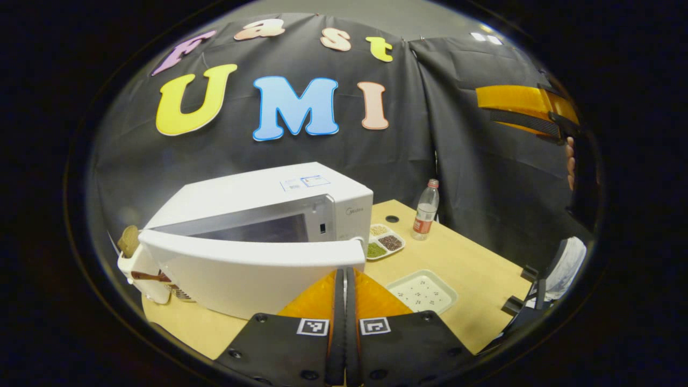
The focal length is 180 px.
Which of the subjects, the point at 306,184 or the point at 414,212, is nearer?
the point at 306,184

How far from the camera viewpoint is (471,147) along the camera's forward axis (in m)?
0.707

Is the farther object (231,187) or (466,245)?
(466,245)

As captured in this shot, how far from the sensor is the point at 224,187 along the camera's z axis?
311 mm

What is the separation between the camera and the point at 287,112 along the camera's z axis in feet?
1.828

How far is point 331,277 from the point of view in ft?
0.415

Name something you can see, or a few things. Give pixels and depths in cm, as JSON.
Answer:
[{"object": "square plate", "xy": [423, 291], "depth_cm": 35.3}, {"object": "table", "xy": [473, 274], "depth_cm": 36.8}, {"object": "microwave door", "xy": [252, 269], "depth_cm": 12.8}]

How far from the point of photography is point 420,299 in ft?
1.074

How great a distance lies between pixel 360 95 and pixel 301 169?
21.01 inches

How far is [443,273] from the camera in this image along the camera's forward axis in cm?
40.3

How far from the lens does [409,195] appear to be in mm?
999

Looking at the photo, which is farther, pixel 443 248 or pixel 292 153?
pixel 292 153

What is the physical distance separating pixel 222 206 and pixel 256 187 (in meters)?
0.100

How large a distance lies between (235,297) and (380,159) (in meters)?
0.847

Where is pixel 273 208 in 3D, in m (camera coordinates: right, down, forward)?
(-0.104, 0.018, 0.240)

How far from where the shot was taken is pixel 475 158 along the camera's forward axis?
0.705 m

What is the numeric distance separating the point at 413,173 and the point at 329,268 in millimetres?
948

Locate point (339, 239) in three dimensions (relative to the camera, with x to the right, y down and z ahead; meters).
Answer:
(-0.006, 0.089, 0.312)
